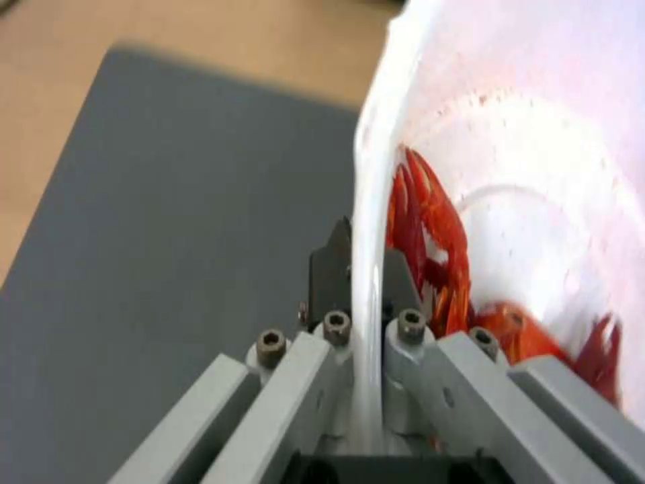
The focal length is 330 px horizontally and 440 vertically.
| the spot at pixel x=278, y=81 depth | 0.348 m |
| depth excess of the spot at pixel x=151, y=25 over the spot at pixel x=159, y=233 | 0.074 m |
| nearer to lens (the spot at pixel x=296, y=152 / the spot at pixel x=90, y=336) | the spot at pixel x=90, y=336 |
